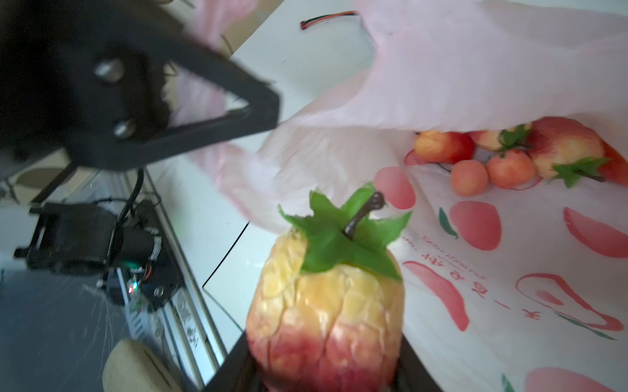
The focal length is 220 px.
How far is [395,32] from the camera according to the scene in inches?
3.96

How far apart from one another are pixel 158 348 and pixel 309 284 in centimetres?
41.3

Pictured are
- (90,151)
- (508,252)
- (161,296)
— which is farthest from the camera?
(161,296)

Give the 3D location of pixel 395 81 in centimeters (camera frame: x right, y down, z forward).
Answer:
(3.5, -4.9, 10.5)

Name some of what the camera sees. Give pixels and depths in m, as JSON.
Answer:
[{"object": "strawberry", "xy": [326, 306], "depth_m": 0.060}]

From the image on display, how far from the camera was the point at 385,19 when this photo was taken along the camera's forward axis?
0.100 metres

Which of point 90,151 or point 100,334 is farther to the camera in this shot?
point 100,334

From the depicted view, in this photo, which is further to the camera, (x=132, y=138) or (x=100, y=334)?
(x=100, y=334)

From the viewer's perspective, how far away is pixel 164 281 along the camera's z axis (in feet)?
1.184

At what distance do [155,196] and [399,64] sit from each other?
1.683ft

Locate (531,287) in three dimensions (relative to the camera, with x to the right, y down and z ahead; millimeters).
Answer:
(213, 92, 224)

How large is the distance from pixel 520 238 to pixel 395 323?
264mm

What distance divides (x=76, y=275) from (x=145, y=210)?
169mm

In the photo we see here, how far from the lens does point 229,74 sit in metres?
0.094

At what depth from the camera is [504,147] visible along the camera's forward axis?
9.68 inches

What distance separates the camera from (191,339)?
0.324m

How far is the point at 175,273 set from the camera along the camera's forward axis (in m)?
0.360

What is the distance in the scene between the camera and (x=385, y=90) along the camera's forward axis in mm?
106
